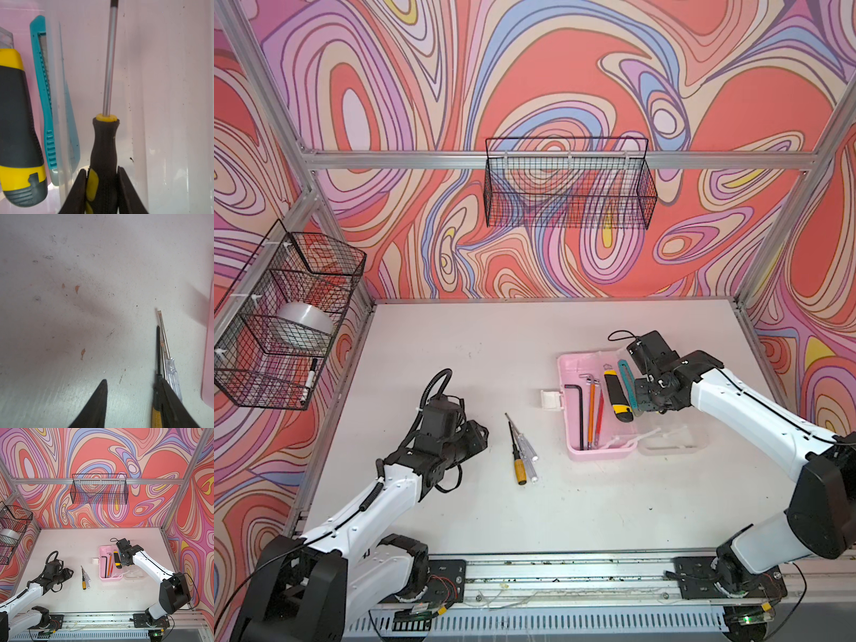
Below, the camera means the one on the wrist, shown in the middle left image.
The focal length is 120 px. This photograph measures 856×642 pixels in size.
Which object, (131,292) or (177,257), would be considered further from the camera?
(177,257)

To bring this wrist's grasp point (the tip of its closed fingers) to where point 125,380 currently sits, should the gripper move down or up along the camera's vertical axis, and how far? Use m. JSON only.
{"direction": "down", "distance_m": 0.020}

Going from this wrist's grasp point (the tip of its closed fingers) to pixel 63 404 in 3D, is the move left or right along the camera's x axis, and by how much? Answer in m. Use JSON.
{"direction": "left", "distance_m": 0.060}

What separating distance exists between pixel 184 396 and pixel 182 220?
11.83 inches

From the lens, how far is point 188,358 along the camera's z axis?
0.634 ft

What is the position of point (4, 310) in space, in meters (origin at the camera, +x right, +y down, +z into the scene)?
(-0.080, -0.008, 0.117)

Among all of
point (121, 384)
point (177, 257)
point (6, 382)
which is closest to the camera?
point (6, 382)

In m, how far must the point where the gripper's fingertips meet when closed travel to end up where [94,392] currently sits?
0.029

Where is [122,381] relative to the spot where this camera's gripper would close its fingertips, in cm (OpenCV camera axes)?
(0.1, 2.0, 5.6)

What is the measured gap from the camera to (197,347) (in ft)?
0.666

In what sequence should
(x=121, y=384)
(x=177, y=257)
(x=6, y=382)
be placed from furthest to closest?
1. (x=177, y=257)
2. (x=121, y=384)
3. (x=6, y=382)

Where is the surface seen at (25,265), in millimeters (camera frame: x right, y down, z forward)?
(-69, -45, 121)

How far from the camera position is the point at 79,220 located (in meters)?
0.136

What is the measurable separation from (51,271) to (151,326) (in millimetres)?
133

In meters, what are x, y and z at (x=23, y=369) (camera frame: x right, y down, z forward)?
(-0.069, 0.038, 0.120)

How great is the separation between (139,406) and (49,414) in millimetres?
103

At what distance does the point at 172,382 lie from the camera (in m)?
0.167

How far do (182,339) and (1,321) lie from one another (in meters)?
0.230

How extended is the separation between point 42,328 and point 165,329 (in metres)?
0.159

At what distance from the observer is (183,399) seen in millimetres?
187

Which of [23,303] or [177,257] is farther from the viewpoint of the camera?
[177,257]

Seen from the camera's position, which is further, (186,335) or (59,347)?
(186,335)

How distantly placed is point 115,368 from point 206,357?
7.77 inches

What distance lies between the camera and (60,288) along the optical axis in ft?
0.426

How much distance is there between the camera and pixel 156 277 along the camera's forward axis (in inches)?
6.73

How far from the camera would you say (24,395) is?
12.0cm

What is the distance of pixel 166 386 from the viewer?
0.077 meters
